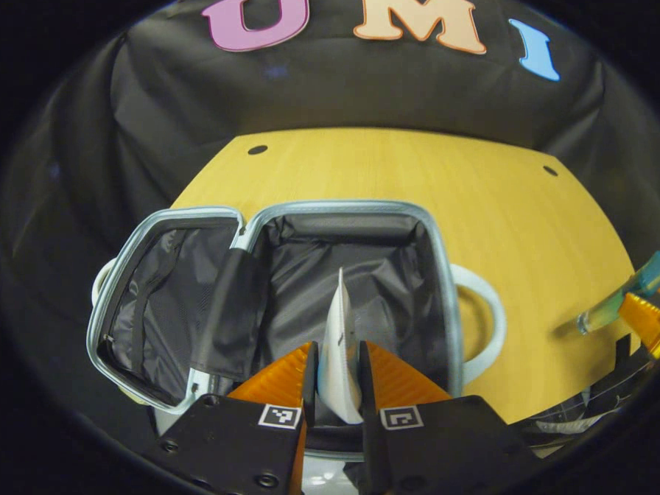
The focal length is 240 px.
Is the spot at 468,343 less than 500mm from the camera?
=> yes
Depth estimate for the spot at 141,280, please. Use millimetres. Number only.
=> 281
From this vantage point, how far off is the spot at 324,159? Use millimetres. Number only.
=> 494
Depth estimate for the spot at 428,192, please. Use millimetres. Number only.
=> 395
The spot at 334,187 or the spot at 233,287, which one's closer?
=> spot at 233,287
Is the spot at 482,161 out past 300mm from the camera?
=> yes
